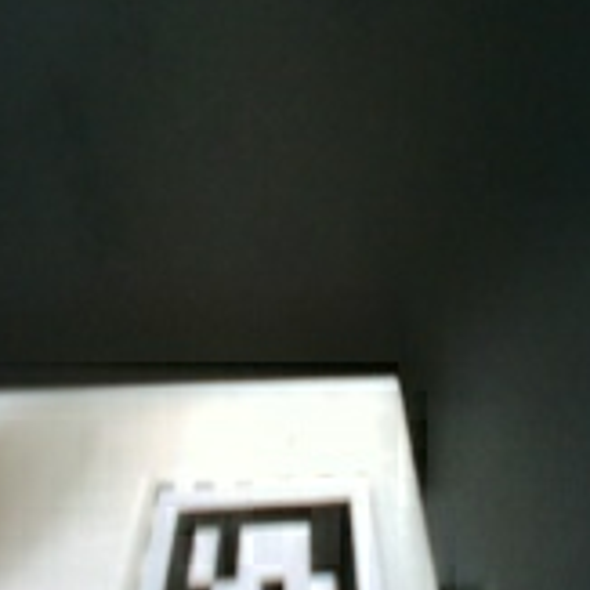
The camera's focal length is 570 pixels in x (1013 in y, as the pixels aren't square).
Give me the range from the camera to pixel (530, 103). 8.6 cm
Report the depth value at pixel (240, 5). 8.4 cm
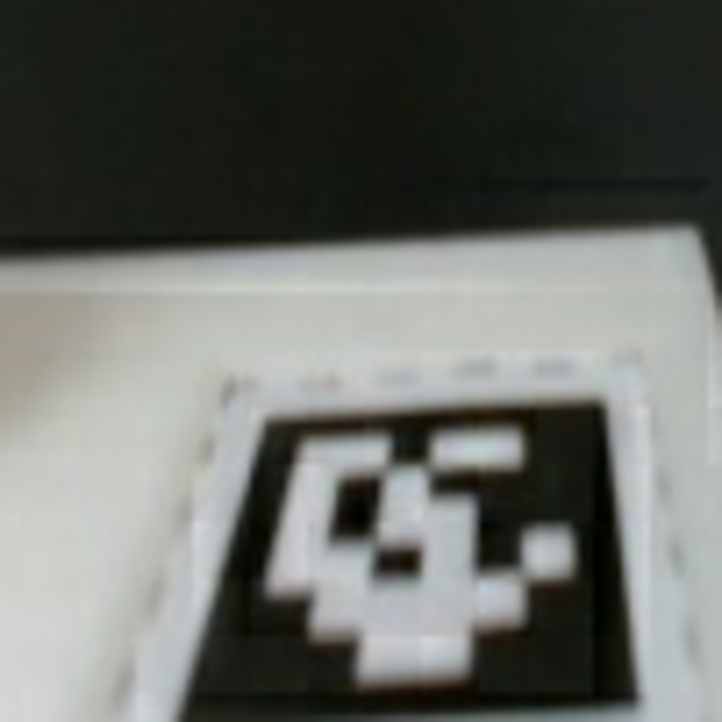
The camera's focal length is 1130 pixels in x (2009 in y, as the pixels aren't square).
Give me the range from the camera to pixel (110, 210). 13.8 cm
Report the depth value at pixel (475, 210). 13.4 cm
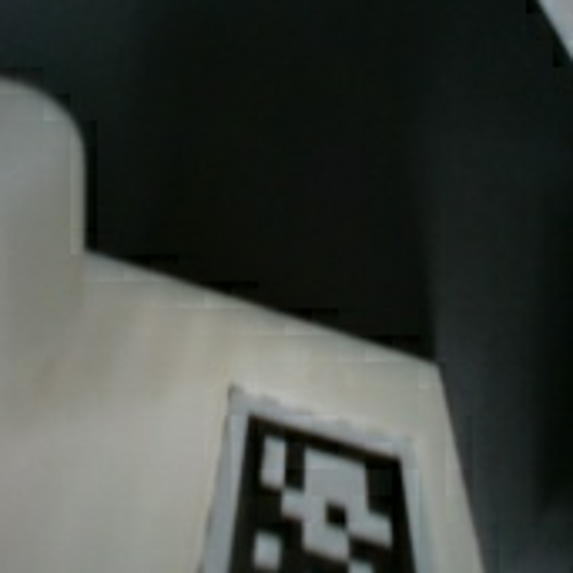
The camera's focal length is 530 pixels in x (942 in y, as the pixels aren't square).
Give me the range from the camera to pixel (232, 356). 7.4 cm
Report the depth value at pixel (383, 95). 7.4 cm
